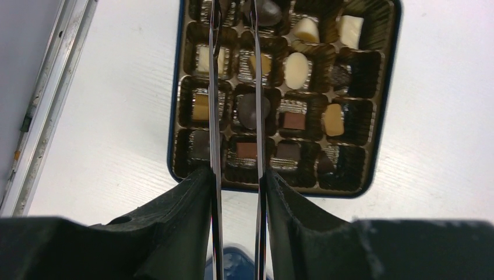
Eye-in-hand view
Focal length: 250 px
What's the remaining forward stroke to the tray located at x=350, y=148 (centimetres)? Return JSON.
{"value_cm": 7.0}

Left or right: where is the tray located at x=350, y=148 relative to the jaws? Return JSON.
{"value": "right"}

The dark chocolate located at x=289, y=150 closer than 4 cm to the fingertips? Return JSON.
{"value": false}

